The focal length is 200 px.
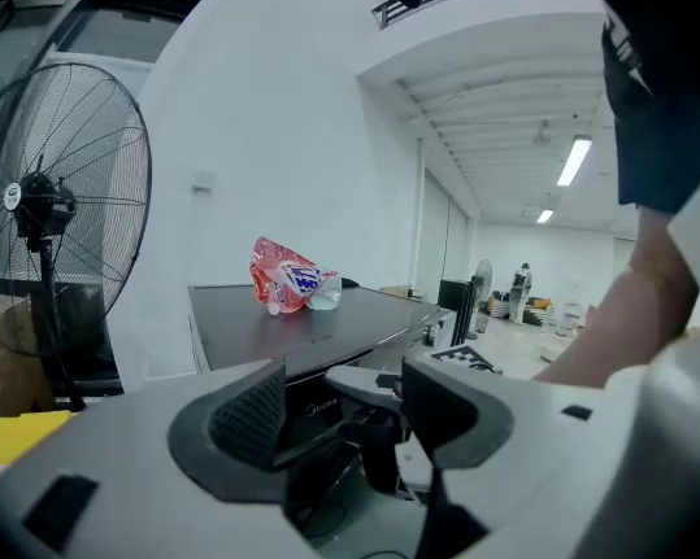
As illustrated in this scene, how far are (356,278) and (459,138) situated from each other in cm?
229.0

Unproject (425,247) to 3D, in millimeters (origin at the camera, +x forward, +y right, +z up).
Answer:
(2653, 1071, 450)

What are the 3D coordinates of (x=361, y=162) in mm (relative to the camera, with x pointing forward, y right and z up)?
(1305, 91, 869)

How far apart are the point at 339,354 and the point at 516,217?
5.579 meters

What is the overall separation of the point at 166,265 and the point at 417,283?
2.580 metres

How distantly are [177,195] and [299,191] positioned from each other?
1.998 feet

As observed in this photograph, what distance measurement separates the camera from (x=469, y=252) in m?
4.322

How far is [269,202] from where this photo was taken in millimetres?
894

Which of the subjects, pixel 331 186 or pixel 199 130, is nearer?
pixel 199 130

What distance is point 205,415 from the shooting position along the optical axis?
0.053 meters

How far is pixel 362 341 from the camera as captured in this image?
0.319m

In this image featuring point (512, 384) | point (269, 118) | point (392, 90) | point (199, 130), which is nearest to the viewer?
point (512, 384)

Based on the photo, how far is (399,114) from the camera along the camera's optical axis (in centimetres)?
156.3

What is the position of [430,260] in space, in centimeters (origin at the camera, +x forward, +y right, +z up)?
(286.0, 123.0, 28.5)

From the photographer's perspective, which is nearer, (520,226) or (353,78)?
(353,78)

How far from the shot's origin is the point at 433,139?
2.000m

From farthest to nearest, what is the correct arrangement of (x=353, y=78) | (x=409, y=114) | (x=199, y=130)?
(x=409, y=114) → (x=353, y=78) → (x=199, y=130)

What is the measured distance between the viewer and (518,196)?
3.068 m

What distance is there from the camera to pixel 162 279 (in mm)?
619

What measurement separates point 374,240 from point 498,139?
2.181 m

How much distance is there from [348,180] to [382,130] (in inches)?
27.66

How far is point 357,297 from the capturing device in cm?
63.0

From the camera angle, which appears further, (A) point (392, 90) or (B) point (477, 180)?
(B) point (477, 180)
